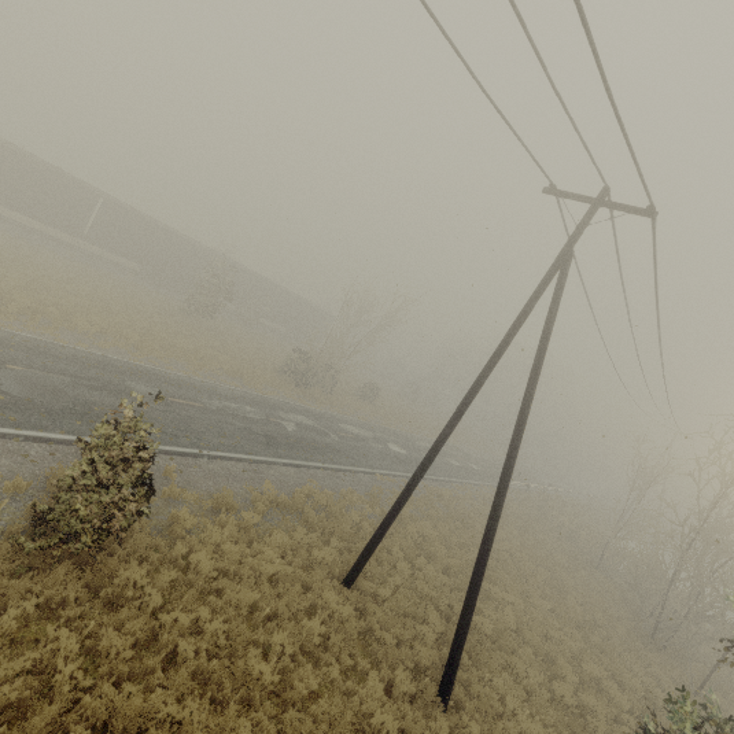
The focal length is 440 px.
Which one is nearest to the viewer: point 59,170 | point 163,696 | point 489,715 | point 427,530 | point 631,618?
point 163,696

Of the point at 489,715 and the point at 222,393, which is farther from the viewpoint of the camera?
the point at 222,393

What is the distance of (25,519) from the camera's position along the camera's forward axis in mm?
8959

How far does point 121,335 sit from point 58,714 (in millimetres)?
19195

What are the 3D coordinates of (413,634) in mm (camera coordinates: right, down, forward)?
(1195, 6716, 11021)

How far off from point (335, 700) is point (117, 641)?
4.05 meters

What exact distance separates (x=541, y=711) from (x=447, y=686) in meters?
3.58

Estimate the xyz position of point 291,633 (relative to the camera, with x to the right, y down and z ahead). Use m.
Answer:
(-1.56, 5.61, 9.38)

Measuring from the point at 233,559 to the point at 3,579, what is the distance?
430 cm

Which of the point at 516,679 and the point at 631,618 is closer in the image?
the point at 516,679

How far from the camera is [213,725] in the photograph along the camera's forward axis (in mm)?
6623

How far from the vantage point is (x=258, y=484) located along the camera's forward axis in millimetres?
15192

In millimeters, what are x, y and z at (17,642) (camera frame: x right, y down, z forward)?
(-5294, 4197, 6973)

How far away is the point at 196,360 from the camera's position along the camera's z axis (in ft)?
82.3

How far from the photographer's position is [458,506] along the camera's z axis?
2440 cm

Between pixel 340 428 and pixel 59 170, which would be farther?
pixel 59 170

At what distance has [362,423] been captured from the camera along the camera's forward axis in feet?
103

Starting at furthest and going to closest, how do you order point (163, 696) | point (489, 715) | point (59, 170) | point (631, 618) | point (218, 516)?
point (59, 170) > point (631, 618) > point (218, 516) > point (489, 715) > point (163, 696)

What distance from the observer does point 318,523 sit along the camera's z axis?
14.4m

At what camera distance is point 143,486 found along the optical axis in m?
7.73

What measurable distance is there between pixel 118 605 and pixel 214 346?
22842 mm
